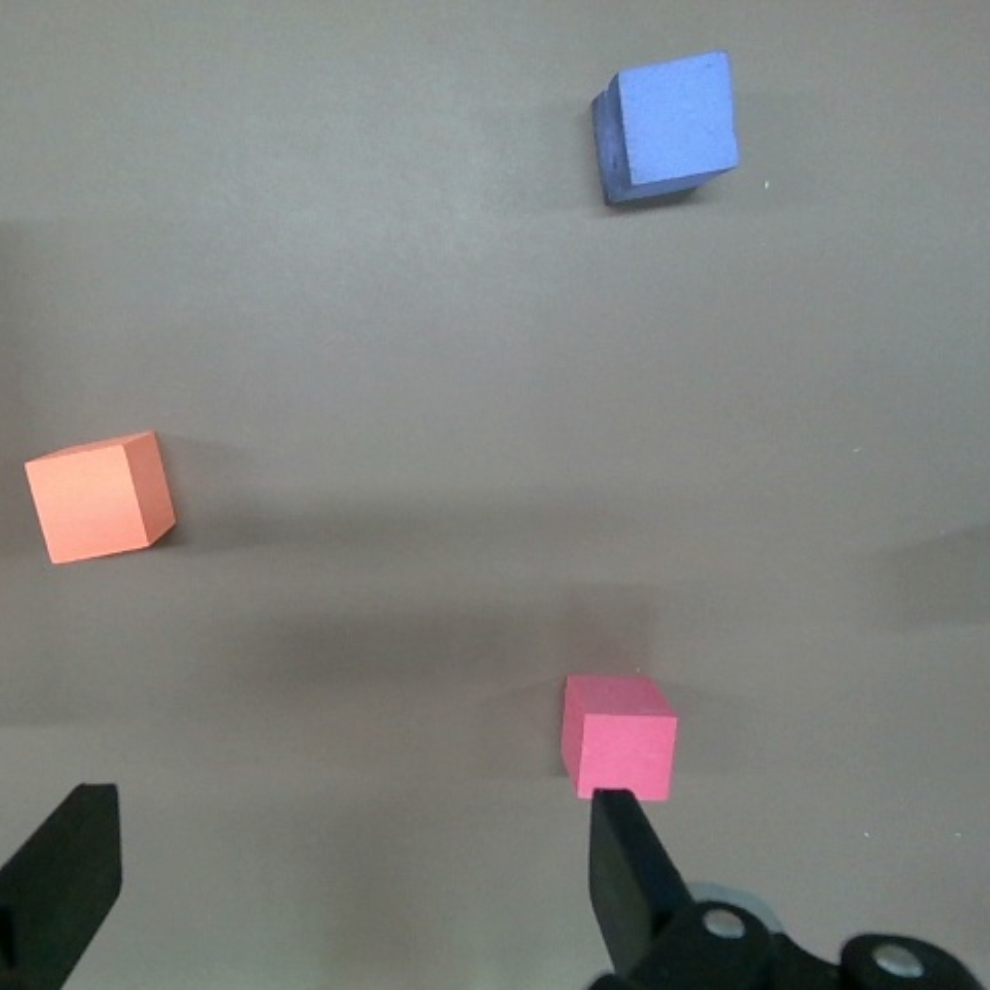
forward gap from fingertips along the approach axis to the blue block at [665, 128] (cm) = 28.0
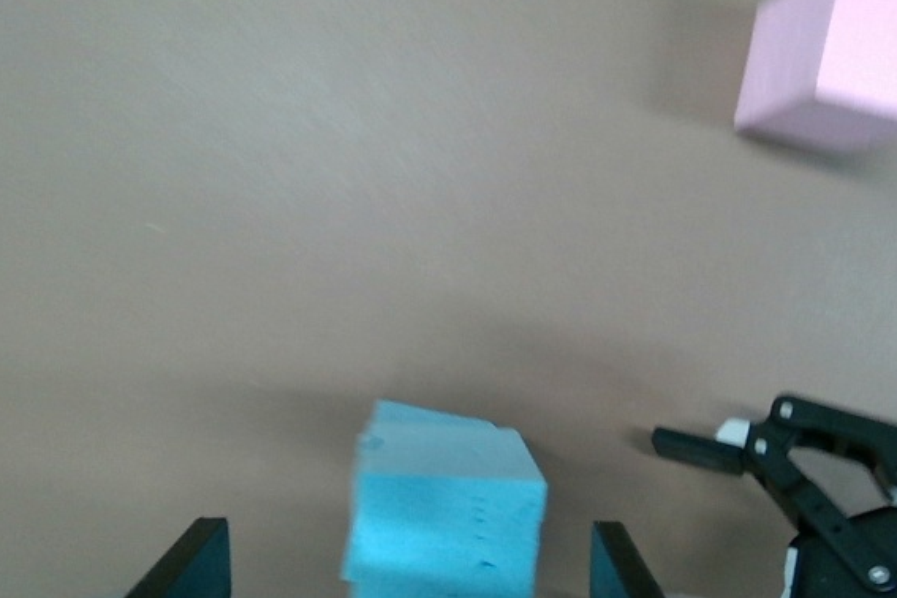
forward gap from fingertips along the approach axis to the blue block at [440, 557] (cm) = 0.9
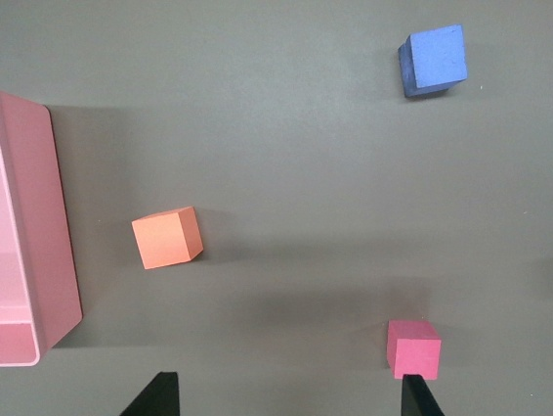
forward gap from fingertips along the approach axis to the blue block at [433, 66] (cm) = 28.2
